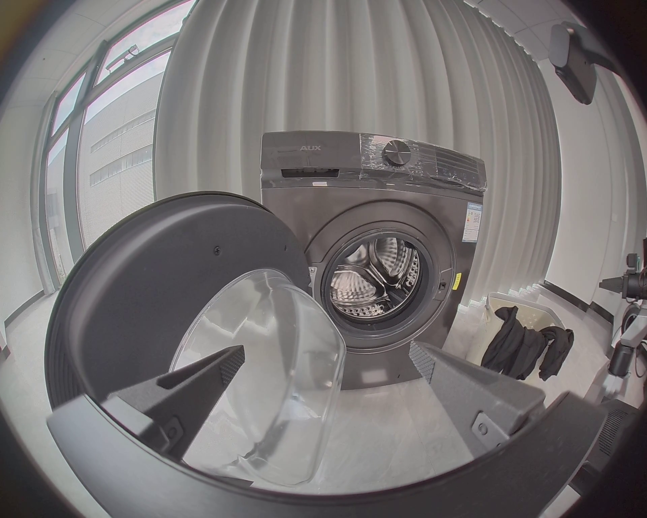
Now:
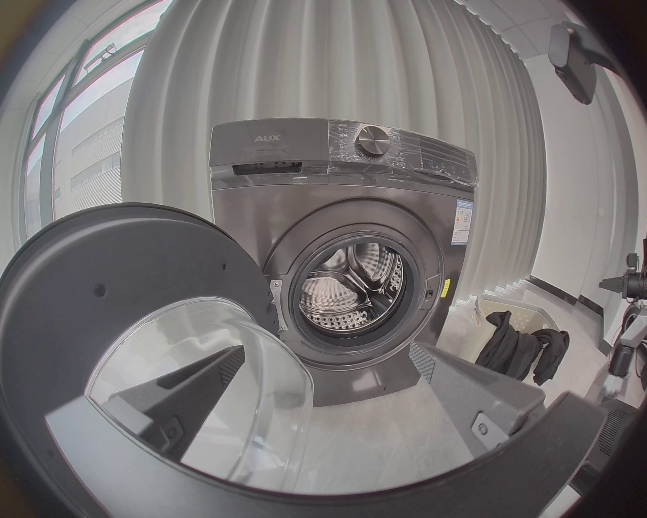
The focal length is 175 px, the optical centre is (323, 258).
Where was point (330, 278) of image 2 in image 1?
[352, 272]
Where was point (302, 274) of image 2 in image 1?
[333, 263]
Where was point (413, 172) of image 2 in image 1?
[429, 178]
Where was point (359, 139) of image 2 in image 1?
[385, 150]
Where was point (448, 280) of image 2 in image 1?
[459, 274]
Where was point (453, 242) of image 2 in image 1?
[464, 239]
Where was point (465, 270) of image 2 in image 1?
[478, 271]
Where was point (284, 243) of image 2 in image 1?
[319, 237]
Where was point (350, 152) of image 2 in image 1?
[378, 161]
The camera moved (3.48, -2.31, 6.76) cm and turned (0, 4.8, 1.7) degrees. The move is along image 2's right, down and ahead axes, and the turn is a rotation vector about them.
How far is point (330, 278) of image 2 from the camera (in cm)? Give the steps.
Match in image 1: (352, 272)
Lens distortion: small
With the camera's turn undone = (352, 272) rotated by (0, -4.8, -1.7) degrees = (338, 271)
Parallax in x = 338 - 330 = 8 px, too small to triangulate
Depth by eye ≈ 68.5 cm
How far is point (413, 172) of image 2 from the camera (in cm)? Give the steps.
Match in image 1: (429, 178)
Lens distortion: too large to triangulate
Depth by eye ≈ 29.7 cm
